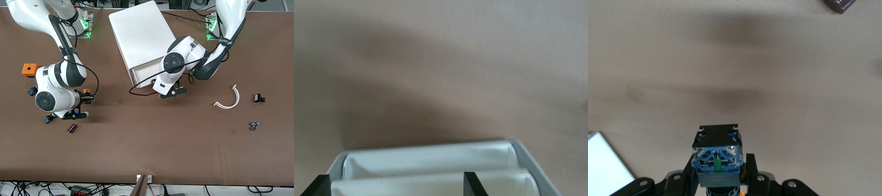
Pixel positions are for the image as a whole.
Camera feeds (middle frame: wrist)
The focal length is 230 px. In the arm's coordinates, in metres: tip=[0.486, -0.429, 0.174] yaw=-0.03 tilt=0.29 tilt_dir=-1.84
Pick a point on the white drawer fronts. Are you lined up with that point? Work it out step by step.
White drawer fronts: pixel (428, 163)
Spot straight below the gripper: (413, 91)
Error right in the picture ≈ 0.022 m
Error up in the picture ≈ -0.109 m
Picture right, in the arm's axes = (cos(yaw), sin(yaw)) = (cos(-0.03), sin(-0.03)) = (1.000, -0.030)
Picture up, in the arm's axes = (-sin(yaw), cos(yaw)) = (0.030, 1.000)
Move = error right · picture right + error up · picture up = 0.022 · (1.000, -0.030) + (-0.109) · (0.030, 1.000) = (0.019, -0.110) m
Target = tip + move = (0.486, -0.429) + (0.019, -0.110) = (0.505, -0.539) m
Distance to move = √(0.019² + (-0.110)²) = 0.112 m
Lined up (within 0.02 m)? 0.112 ≥ 0.02, so no
